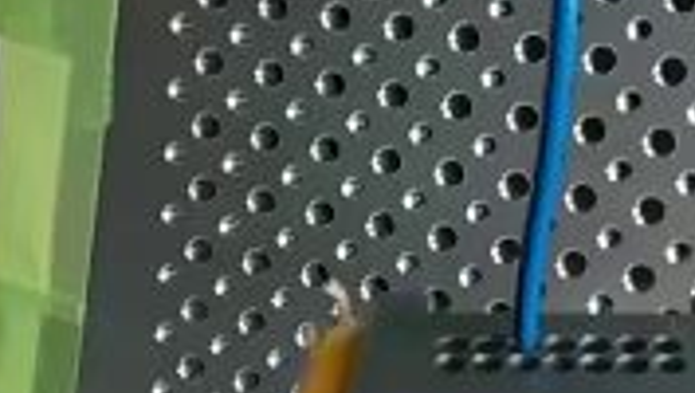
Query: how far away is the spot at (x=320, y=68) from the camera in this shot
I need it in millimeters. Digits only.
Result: 357
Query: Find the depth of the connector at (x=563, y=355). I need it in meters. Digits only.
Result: 0.126
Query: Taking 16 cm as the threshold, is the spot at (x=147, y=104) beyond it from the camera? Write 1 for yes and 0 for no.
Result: 1
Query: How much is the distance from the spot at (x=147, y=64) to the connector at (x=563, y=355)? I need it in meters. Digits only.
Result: 0.275
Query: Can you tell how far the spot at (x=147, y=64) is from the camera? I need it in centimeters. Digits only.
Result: 38.1
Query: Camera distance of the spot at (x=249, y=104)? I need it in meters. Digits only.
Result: 0.369
